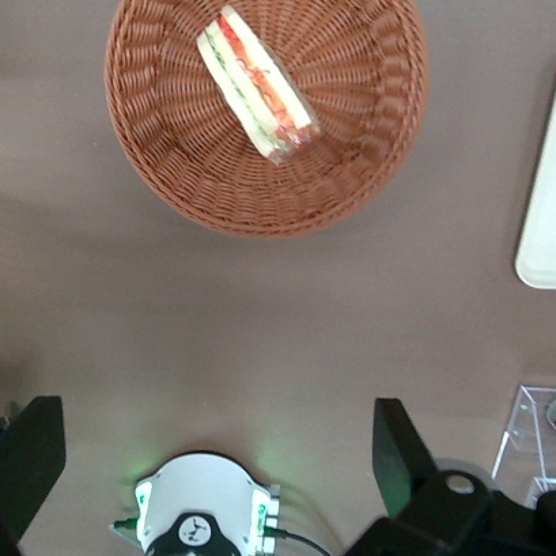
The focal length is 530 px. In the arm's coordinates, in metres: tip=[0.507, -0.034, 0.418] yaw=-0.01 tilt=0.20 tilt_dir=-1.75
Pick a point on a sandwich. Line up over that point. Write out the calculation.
Sandwich: at (256, 84)
Going straight down, the gripper lands at: (260, 150)
Gap right in the image ≈ -0.001 m
Gap up in the image ≈ 0.071 m
Image right, in the arm's axes = (cos(yaw), sin(yaw)) = (cos(-0.01), sin(-0.01)) = (1.000, -0.010)
Image up, in the arm's axes = (-sin(yaw), cos(yaw)) = (0.010, 1.000)
Move = gap right * image right + gap up * image up = -0.001 * (1.000, -0.010) + 0.071 * (0.010, 1.000) = (0.000, 0.071) m
New position = tip + move = (0.507, -0.034) + (0.000, 0.071) = (0.507, 0.037) m
Distance to move = sqrt(0.000^2 + 0.071^2) = 0.071 m
Lined up already (within 0.02 m)? 0.071 >= 0.02, so no
